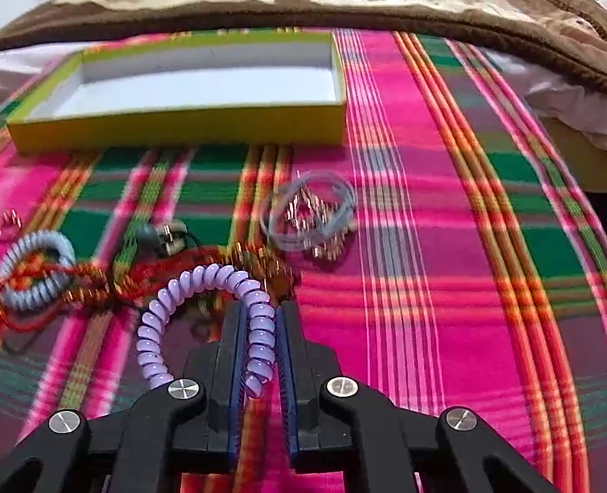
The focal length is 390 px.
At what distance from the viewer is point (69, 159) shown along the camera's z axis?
0.831 ft

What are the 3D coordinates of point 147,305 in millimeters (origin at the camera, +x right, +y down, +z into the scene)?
(-73, 29, 171)

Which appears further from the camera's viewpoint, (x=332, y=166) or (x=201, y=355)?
(x=332, y=166)

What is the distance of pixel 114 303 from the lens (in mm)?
174

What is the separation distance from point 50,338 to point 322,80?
0.299 metres

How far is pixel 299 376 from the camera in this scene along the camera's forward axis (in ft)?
0.281

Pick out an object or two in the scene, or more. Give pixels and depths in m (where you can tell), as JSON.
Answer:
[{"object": "beaded silver bangle", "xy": [314, 217]}, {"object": "purple spiral coil bracelet", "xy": [195, 286]}, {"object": "light blue coil", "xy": [35, 264], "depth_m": 0.181}]

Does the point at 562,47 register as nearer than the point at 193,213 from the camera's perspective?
No

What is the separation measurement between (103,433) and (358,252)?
0.155 meters

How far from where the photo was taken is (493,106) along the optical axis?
30.4cm

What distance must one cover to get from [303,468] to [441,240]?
0.527ft

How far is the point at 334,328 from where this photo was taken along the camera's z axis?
16.9 centimetres

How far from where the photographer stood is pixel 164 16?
1.789 feet

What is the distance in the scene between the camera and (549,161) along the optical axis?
9.97 inches

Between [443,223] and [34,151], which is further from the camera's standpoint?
[34,151]

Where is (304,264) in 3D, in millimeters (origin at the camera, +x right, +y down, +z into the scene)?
(1, 9, 193)

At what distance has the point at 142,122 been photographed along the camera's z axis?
24.3cm

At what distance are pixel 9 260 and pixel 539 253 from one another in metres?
0.311
